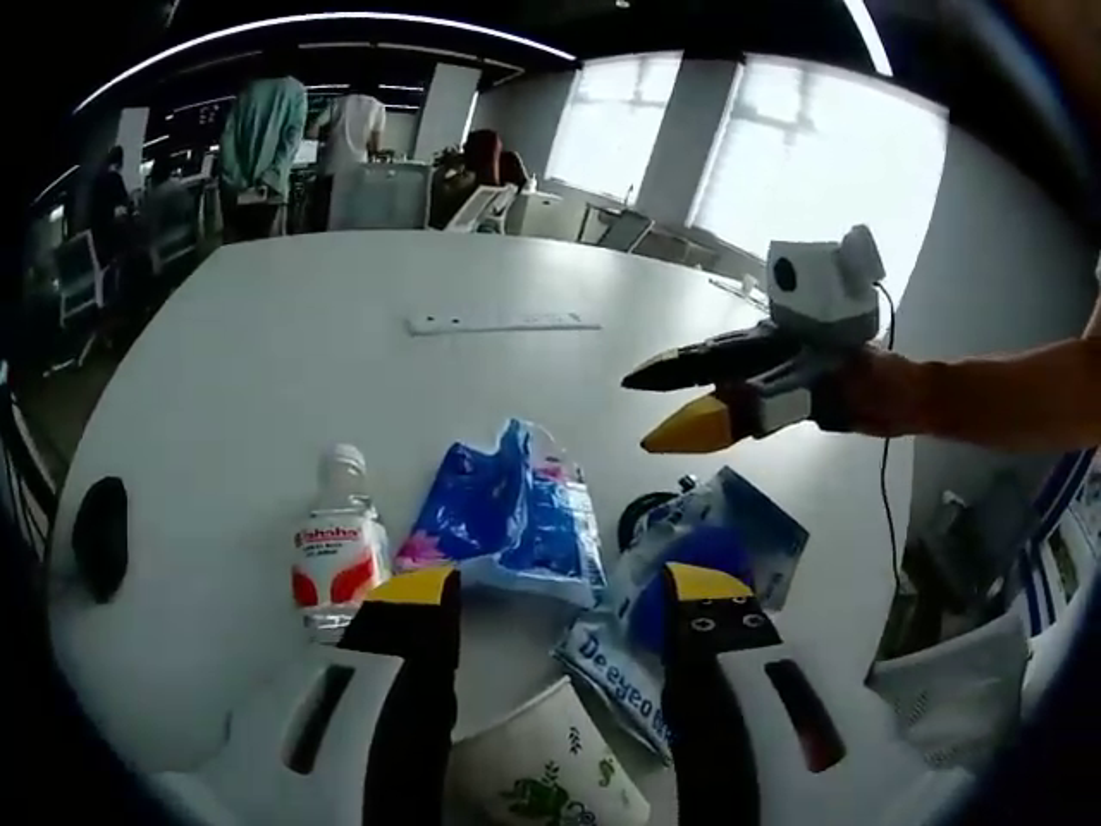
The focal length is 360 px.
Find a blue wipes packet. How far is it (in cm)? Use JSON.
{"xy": [506, 515], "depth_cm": 19.1}
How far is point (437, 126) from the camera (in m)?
3.996
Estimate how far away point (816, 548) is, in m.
0.284
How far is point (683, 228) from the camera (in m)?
2.564
